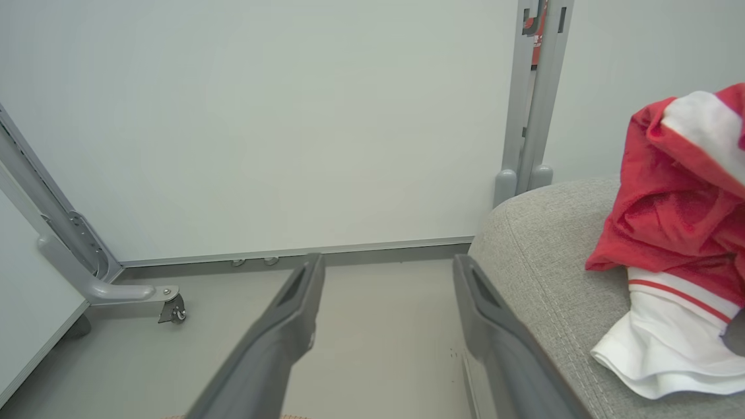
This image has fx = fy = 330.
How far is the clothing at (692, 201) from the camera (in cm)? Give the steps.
Real span ≈ 15.8 cm
Edges: (692, 92), (692, 391)
Span in pixels = 391 − 92 = 299 px
Depth = focal length × real span ÷ span in pixels = 330 × 15.8 ÷ 299 = 17.4 cm
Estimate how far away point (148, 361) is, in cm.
65.5
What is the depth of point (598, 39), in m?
0.494
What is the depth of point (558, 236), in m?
0.299
